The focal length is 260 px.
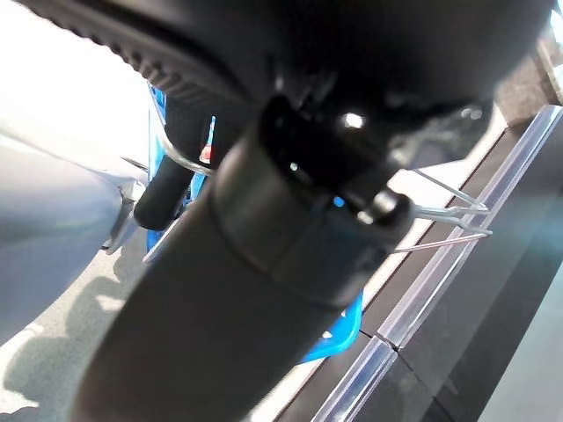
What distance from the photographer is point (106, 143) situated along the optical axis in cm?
38.3

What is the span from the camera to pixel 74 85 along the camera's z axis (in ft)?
1.211

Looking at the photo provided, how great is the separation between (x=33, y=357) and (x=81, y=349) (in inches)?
2.24

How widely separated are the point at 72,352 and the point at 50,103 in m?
0.342

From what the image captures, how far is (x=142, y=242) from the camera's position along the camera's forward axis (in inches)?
15.55

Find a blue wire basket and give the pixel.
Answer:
[339, 338]

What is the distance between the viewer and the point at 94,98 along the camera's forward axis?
1.239 feet

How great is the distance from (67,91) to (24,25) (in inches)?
4.11

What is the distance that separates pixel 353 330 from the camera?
0.310 metres

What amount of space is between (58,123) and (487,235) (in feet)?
2.344

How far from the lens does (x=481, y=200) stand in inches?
21.84

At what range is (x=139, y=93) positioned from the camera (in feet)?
1.308

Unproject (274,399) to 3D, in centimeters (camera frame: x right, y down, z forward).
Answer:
(-1.5, 29.9, 45.5)

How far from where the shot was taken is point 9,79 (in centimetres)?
34.2

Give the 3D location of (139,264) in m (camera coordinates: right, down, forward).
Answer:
(-0.210, 0.057, 0.390)
